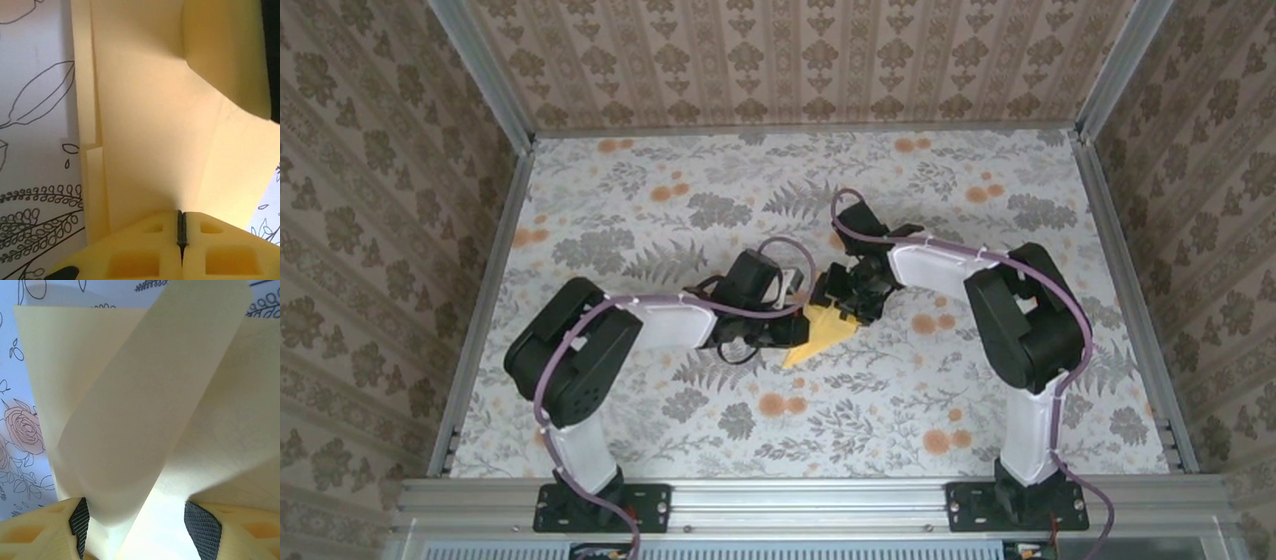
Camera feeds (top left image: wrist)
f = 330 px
<question>Relative to my fingertips, how far to the side is the paper near (147, 99), in centimetres?</question>
<answer>I need to move sideways to line up with the paper near (147, 99), and the move is 1.0cm left.</answer>
<question>Ignoring left-right and up-down, how far ahead of the fingers along the gripper's pointing direction is the paper near (147, 99), in centimetres?</question>
<answer>The axial distance from the jaws to the paper near (147, 99) is 1.7cm.</answer>
<question>in gripper frame, up/down to the paper near (147, 99), in centimetres?</question>
<answer>In the gripper frame, the vertical correction needed to align with the paper near (147, 99) is 3.3cm up.</answer>
